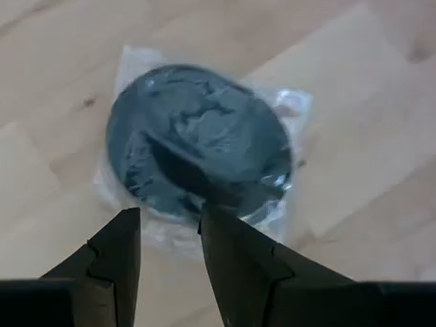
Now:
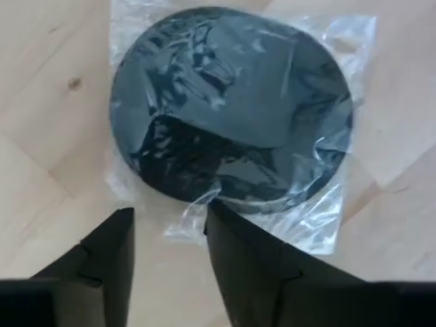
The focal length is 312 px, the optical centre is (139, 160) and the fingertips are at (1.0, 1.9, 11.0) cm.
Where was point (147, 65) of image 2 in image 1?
[142, 99]
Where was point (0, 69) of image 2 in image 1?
[34, 81]
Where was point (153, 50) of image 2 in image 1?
[147, 89]
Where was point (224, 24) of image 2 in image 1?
[200, 79]
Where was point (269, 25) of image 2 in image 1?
[231, 85]
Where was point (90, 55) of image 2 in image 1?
[105, 84]
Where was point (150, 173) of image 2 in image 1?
[132, 182]
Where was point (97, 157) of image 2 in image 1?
[91, 162]
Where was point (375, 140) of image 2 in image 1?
[312, 196]
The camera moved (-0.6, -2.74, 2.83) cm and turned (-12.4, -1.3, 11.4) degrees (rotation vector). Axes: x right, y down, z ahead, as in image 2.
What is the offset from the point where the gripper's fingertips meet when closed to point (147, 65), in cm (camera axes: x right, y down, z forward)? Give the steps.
Same point in image 1: (142, 99)
Lens distortion: small
Without the rotation = (142, 99) rotated by (12.4, 1.3, -11.4) degrees = (130, 25)
Shift in y = 25 - 65 = -40 px
Pixels from centre = 25 - 160 = -135 px
Depth = (focal length * move down - pixels from centre * move ahead) / shift = (312 * (-2.74) - (-135) * 2.83) / (-40) = (-854.88 - (-382.05)) / (-40) = -472.83 / (-40) = 11.8 cm
Right of the camera = (x - centre x) * depth / focal length = (147 - 139) * 11.8 / 312 = 0.3 cm
Down from the camera = (y - centre y) * depth / focal length = (65 - 160) * 11.8 / 312 = -3.6 cm
From the fingertips = (right, down, depth) - fingertips = (0.3, -3.6, 11.8) - (1.0, 1.9, 11.0) = (-0.7, -5.5, 0.8) cm
Between the fingers? no
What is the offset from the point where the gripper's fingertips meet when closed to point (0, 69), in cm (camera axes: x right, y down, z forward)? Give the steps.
Same point in image 1: (34, 81)
Lens distortion: small
Without the rotation = (34, 81) rotated by (12.4, 1.3, -11.4) degrees = (13, 29)
Shift in y = 29 - 69 = -40 px
Pixels from centre = 29 - 160 = -131 px
Depth = (focal length * move down - pixels from centre * move ahead) / shift = (312 * (-2.74) - (-131) * 2.83) / (-40) = (-854.88 - (-370.73)) / (-40) = -484.15 / (-40) = 12.1 cm
Right of the camera = (x - centre x) * depth / focal length = (0 - 139) * 12.1 / 312 = -5.4 cm
Down from the camera = (y - centre y) * depth / focal length = (69 - 160) * 12.1 / 312 = -3.5 cm
From the fingertips = (right, down, depth) - fingertips = (-5.4, -3.5, 12.1) - (1.0, 1.9, 11.0) = (-6.4, -5.4, 1.1) cm
Between the fingers? no
